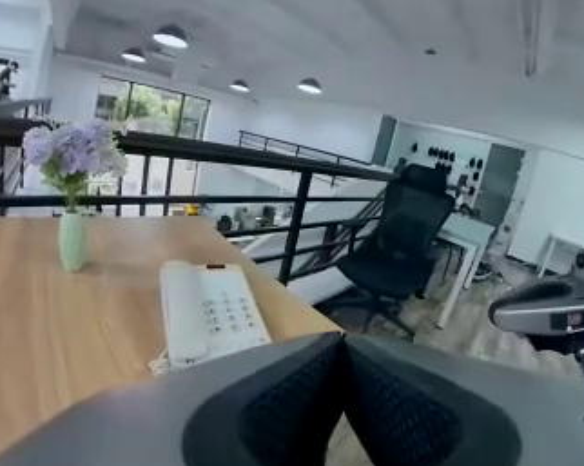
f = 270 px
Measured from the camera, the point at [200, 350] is 388 millimeters away.
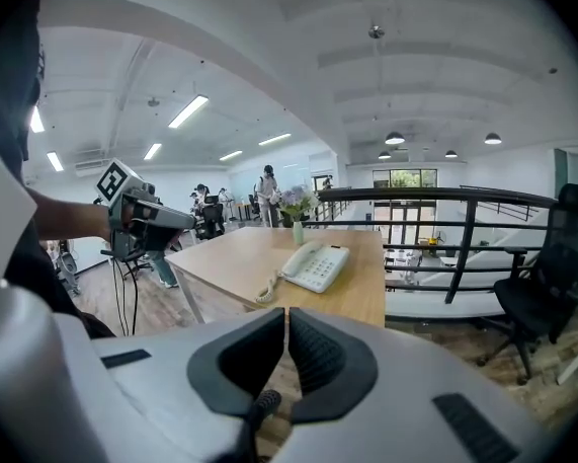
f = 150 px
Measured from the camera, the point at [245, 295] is 442 millimeters away.
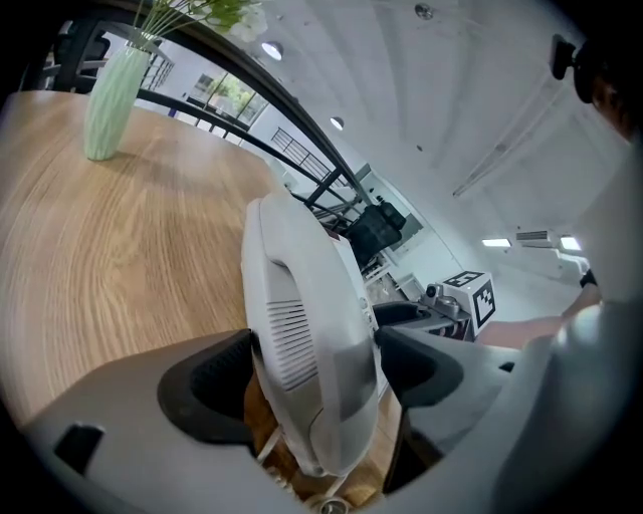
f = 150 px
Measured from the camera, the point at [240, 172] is 293 millimeters away.
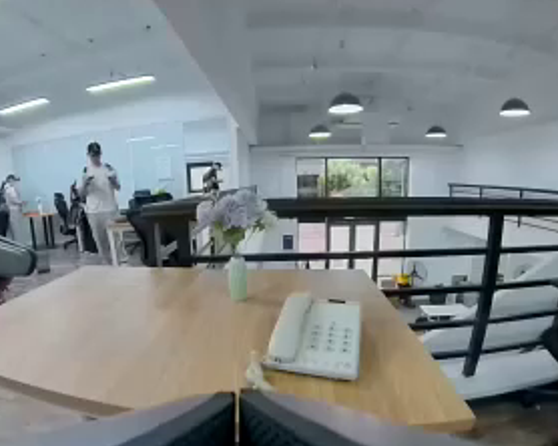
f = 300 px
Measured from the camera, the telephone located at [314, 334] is 562 millimeters away.
